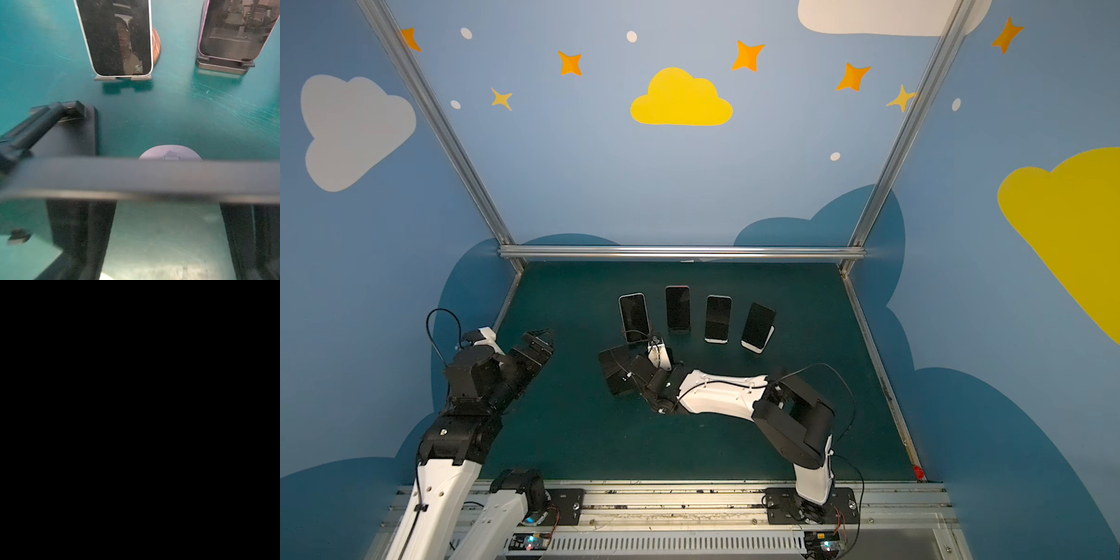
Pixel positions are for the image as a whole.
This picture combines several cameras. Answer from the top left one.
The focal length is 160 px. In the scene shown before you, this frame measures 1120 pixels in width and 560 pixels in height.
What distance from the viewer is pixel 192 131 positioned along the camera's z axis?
180 millimetres

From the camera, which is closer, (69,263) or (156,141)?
(69,263)

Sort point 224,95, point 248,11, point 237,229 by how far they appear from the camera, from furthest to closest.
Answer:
point 224,95
point 248,11
point 237,229

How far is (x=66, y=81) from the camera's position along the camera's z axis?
8.89 inches

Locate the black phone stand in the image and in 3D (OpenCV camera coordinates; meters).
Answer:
(69, 126), at (-0.082, -0.015, 0.200)

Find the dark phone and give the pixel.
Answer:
[175,176]

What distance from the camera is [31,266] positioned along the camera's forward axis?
0.166 m

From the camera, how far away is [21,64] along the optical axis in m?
0.242

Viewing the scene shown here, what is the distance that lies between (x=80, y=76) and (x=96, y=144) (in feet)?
0.326

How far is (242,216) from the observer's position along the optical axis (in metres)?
0.053

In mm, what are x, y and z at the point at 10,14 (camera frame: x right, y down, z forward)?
(-203, -186, 276)

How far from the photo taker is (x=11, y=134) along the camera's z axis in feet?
0.421

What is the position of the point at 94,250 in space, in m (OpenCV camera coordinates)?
(-0.019, 0.045, 0.074)

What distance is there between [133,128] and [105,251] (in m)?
0.124

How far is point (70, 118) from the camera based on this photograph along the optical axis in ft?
0.660

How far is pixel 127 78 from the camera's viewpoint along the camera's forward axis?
214 mm

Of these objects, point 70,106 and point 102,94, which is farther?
point 102,94

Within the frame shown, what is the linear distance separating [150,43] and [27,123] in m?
0.138

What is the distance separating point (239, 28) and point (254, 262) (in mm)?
192
